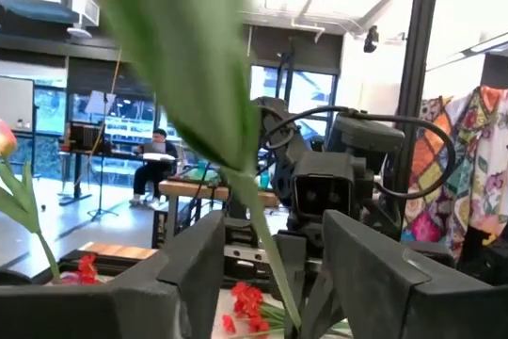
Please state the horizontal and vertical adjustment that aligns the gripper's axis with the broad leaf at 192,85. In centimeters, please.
1.9 cm left; 5.1 cm up
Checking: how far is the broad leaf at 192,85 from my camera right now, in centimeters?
5.3 cm
